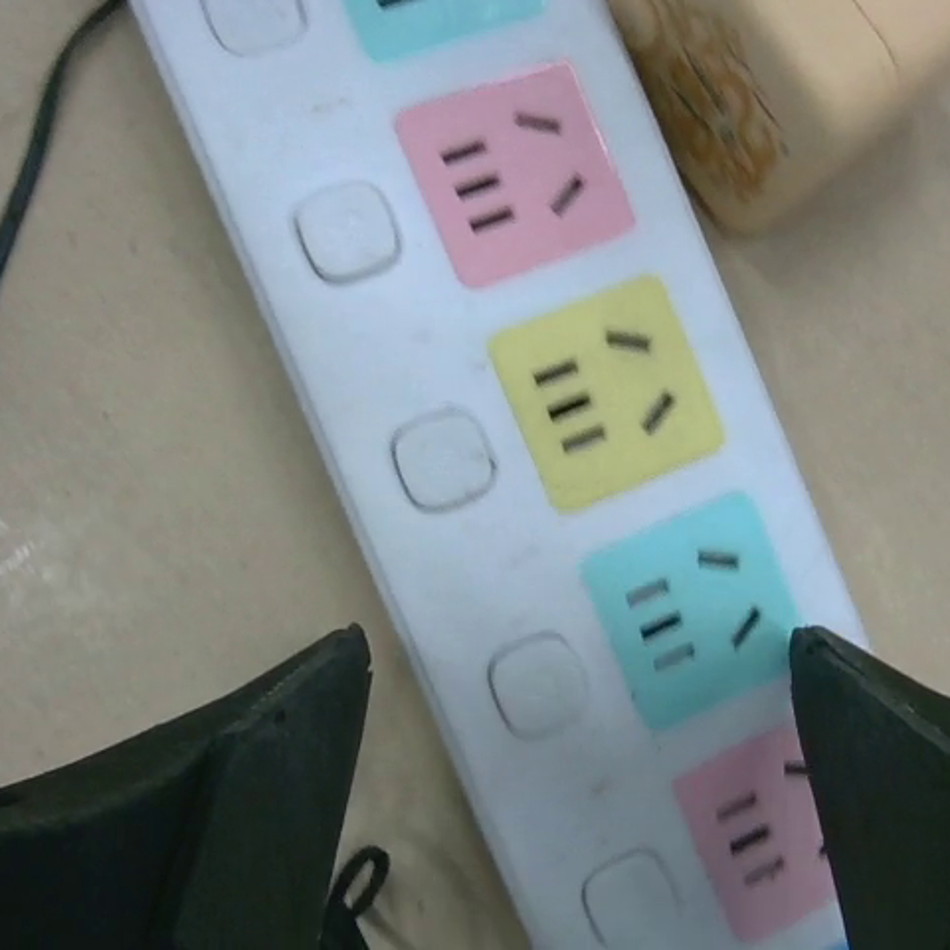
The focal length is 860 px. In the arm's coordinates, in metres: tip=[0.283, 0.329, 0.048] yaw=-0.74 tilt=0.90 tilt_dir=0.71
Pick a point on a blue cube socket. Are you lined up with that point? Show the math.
Blue cube socket: pixel (689, 592)
Spot straight below the gripper: (580, 639)
Gap right in the image ≈ 0.020 m
Gap up in the image ≈ 0.008 m
Image right, in the arm's axes = (cos(yaw), sin(yaw)) = (cos(-0.74), sin(-0.74)) = (0.738, -0.674)
Image up, in the arm's axes = (-sin(yaw), cos(yaw)) = (0.674, 0.738)
Move = gap right · image right + gap up · image up = 0.020 · (0.738, -0.674) + 0.008 · (0.674, 0.738) = (0.020, -0.008) m
Target = tip + move = (0.283, 0.329) + (0.020, -0.008) = (0.303, 0.321) m
Length of the move = √(0.020² + (-0.008)²) = 0.022 m
Lined up (within 0.02 m)? 0.022 ≥ 0.02, so no
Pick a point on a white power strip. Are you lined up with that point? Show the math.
White power strip: pixel (432, 157)
Spot straight below the gripper: (580, 639)
Gap right in the image ≈ -0.025 m
Gap up in the image ≈ 0.083 m
Image right, in the arm's axes = (cos(yaw), sin(yaw)) = (cos(-0.74), sin(-0.74)) = (0.738, -0.674)
Image up, in the arm's axes = (-sin(yaw), cos(yaw)) = (0.674, 0.738)
Move = gap right · image right + gap up · image up = -0.025 · (0.738, -0.674) + 0.083 · (0.674, 0.738) = (0.037, 0.078) m
Target = tip + move = (0.283, 0.329) + (0.037, 0.078) = (0.320, 0.407) m
Length of the move = √(0.037² + 0.078²) = 0.086 m
Lined up (within 0.02 m)? 0.086 ≥ 0.02, so no
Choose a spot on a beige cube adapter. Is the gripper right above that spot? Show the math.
Beige cube adapter: pixel (782, 78)
Spot straight below the gripper: (580, 639)
Gap right in the image ≈ 0.030 m
Gap up in the image ≈ 0.089 m
Image right, in the arm's axes = (cos(yaw), sin(yaw)) = (cos(-0.74), sin(-0.74)) = (0.738, -0.674)
Image up, in the arm's axes = (-sin(yaw), cos(yaw)) = (0.674, 0.738)
Move = gap right · image right + gap up · image up = 0.030 · (0.738, -0.674) + 0.089 · (0.674, 0.738) = (0.082, 0.045) m
Target = tip + move = (0.283, 0.329) + (0.082, 0.045) = (0.365, 0.374) m
Length of the move = √(0.082² + 0.045²) = 0.094 m
Lined up (within 0.02 m)? 0.094 ≥ 0.02, so no
